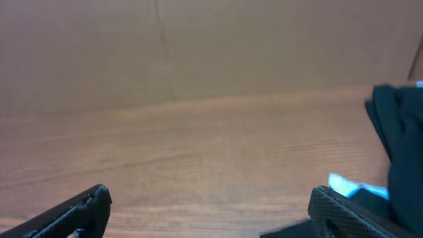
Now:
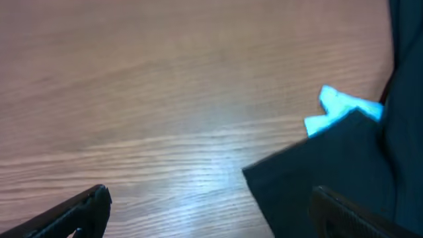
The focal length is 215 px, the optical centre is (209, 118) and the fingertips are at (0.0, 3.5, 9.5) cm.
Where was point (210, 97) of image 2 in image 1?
[232, 179]
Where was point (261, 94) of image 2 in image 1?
[276, 179]
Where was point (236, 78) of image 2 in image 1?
[255, 167]
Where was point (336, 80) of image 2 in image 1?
[341, 170]
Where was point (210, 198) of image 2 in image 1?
out of view
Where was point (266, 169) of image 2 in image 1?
out of view
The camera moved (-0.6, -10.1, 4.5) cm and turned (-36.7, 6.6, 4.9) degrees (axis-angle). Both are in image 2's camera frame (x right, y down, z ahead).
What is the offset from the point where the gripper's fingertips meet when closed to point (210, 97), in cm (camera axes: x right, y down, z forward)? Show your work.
Same point in image 1: (232, 179)
Lens distortion: small
Corrected for the turn = (232, 179) rotated by (36.7, -6.6, -4.9) degrees = (206, 35)
Shift in y = 35 − 97 = -62 px
Pixels from centre = 35 − 118 = -83 px
Depth = (focal length × move down − pixels from centre × move ahead) ÷ shift = (215 × (-10.1) − (-83) × 4.5) ÷ (-62) = (-2171.5 − (-373.5)) ÷ (-62) = -1798 ÷ (-62) = 29.0 cm
Right of the camera = (x − centre x) × depth ÷ focal length = (210 − 209) × 29.0 ÷ 215 = 0.1 cm
Down from the camera = (y − centre y) × depth ÷ focal length = (97 − 118) × 29.0 ÷ 215 = -2.8 cm
Offset = (right, down, depth) − fingertips = (0.1, -2.8, 29.0) − (0.0, 3.5, 9.5) = (0.1, -6.3, 19.5) cm
Between the fingers? no
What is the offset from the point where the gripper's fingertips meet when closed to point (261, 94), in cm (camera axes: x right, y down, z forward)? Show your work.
Same point in image 1: (276, 179)
Lens distortion: small
Corrected for the turn = (276, 179) rotated by (36.7, -6.6, -4.9) degrees = (250, 31)
Shift in y = 31 − 94 = -63 px
Pixels from centre = 31 − 118 = -87 px
Depth = (focal length × move down − pixels from centre × move ahead) ÷ shift = (215 × (-10.1) − (-87) × 4.5) ÷ (-63) = (-2171.5 − (-391.5)) ÷ (-63) = -1780 ÷ (-63) = 28.3 cm
Right of the camera = (x − centre x) × depth ÷ focal length = (261 − 209) × 28.3 ÷ 215 = 6.8 cm
Down from the camera = (y − centre y) × depth ÷ focal length = (94 − 118) × 28.3 ÷ 215 = -3.2 cm
Offset = (right, down, depth) − fingertips = (6.8, -3.2, 28.3) − (0.0, 3.5, 9.5) = (6.8, -6.7, 18.8) cm
Between the fingers? no
